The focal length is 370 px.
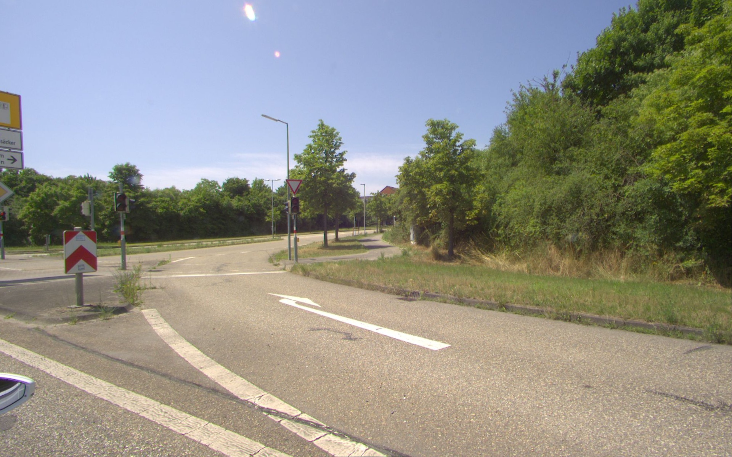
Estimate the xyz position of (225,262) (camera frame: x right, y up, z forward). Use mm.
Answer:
(-7473, -1360, 19772)

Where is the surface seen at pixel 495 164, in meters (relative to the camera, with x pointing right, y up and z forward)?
(7.46, 3.95, 21.62)

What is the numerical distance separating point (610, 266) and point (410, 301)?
7958 millimetres

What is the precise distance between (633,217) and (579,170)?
289 centimetres

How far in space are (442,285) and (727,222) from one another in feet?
33.1

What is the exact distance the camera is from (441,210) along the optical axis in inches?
655

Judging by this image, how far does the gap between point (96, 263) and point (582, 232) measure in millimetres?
14168

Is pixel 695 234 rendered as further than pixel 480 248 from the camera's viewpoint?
No

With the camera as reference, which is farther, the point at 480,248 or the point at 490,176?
the point at 490,176

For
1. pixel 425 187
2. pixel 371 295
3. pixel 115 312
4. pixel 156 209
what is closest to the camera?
pixel 115 312

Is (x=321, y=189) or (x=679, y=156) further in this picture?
(x=321, y=189)

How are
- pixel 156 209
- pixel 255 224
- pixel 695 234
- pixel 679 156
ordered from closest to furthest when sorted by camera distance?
pixel 695 234
pixel 679 156
pixel 156 209
pixel 255 224

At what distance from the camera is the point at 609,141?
570 inches

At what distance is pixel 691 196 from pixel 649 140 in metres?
2.40

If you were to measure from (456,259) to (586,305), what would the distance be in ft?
35.0

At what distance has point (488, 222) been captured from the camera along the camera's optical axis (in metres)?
16.4

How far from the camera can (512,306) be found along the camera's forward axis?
7.14 m

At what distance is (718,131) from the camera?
837 centimetres

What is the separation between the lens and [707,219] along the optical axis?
9.91 meters

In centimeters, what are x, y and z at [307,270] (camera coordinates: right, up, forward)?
(-215, -123, 1365)

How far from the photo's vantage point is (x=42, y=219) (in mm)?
44929

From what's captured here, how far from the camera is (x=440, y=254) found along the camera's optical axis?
732 inches

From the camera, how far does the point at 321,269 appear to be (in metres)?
13.6
